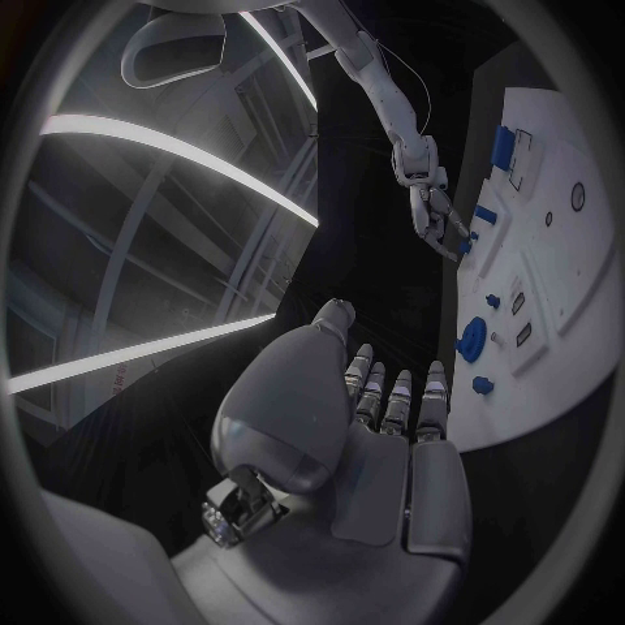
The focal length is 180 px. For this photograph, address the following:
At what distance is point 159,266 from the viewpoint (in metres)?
1.550

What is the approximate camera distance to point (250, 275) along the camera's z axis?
2.403 meters

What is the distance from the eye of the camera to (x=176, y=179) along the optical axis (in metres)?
1.417

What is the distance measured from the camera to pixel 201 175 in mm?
1661

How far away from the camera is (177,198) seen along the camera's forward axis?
59.19 inches

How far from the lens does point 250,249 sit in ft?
7.806
